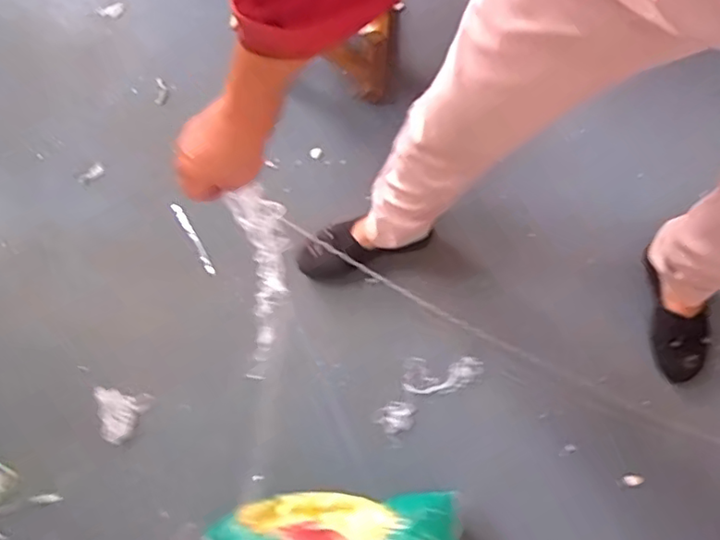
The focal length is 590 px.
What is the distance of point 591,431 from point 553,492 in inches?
4.53

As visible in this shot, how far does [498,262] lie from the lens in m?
1.031

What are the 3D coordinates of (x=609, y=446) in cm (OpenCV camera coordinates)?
(39.1, 27.6, 93.1)

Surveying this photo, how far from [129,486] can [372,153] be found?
2.333ft

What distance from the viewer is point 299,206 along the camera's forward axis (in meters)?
1.097

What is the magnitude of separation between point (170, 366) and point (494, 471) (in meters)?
0.541

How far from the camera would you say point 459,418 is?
3.069 ft

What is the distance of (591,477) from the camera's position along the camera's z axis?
91.9cm

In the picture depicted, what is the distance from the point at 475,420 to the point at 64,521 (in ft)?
2.092

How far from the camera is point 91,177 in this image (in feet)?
3.625

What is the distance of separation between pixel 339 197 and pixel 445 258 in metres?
0.246

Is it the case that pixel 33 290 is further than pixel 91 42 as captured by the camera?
No

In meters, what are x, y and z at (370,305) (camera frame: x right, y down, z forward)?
(0.017, 0.060, 0.995)

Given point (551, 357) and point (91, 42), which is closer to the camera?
point (551, 357)

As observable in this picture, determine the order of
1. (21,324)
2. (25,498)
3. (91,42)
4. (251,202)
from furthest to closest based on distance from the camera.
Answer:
(91,42)
(21,324)
(25,498)
(251,202)

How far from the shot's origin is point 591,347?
38.57 inches

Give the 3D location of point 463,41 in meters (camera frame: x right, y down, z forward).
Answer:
(0.101, -0.224, 0.581)

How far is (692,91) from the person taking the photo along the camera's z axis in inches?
39.29

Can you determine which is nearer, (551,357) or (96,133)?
(551,357)

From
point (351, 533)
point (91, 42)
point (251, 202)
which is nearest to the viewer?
point (251, 202)

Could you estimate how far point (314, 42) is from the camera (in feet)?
1.209

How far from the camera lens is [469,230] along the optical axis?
40.61 inches

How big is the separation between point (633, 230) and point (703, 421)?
12.80 inches
